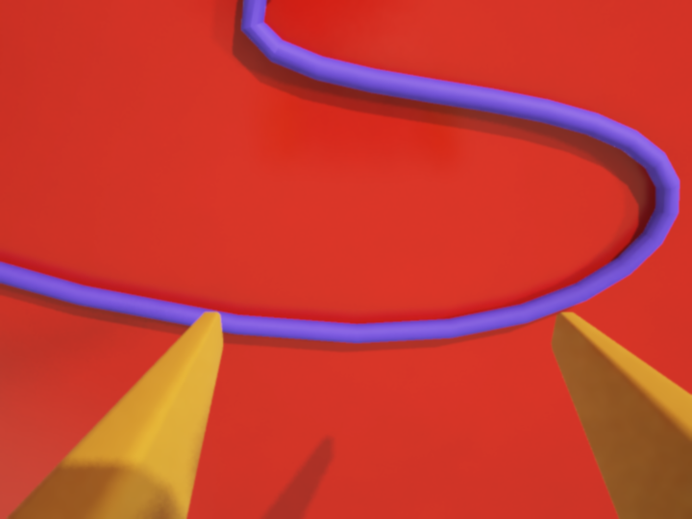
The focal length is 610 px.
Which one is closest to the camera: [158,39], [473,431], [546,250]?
[158,39]

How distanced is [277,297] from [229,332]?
1.8cm

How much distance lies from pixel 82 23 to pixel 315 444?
14.5 centimetres

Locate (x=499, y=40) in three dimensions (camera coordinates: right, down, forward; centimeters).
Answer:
(3.8, -5.5, 15.2)

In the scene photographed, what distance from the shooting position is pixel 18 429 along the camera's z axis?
202 millimetres

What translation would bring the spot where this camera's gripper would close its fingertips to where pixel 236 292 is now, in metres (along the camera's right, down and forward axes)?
(-0.041, -0.003, 0.066)

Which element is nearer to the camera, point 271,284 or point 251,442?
point 271,284

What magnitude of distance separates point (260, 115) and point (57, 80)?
5.2 cm

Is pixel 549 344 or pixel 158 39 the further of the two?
pixel 549 344

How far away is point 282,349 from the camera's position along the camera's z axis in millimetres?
190

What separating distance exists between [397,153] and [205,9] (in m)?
0.060

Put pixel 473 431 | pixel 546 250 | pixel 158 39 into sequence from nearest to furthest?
pixel 158 39 → pixel 546 250 → pixel 473 431

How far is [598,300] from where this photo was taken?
0.184 meters

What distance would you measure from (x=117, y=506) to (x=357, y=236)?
120 mm

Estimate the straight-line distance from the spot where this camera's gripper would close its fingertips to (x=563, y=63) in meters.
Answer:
0.088

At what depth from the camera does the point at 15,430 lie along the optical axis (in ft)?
0.663

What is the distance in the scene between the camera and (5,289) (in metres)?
0.180

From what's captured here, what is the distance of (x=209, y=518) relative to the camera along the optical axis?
0.220 metres

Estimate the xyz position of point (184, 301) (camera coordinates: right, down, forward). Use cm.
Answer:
(-4.9, 1.3, 18.2)

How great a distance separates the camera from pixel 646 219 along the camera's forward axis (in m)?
0.173

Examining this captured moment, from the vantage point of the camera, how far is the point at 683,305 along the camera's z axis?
0.606 feet

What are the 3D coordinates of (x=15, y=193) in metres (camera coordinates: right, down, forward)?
(-0.091, -0.018, 0.167)

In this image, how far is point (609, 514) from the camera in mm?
222

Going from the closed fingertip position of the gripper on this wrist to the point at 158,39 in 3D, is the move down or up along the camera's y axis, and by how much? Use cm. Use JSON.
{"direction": "up", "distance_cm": 6.8}

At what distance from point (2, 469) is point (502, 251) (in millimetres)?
183

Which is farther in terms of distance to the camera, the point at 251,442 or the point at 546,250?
the point at 251,442

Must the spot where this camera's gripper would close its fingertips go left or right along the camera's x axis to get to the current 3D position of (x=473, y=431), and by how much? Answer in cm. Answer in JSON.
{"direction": "right", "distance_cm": 3.5}
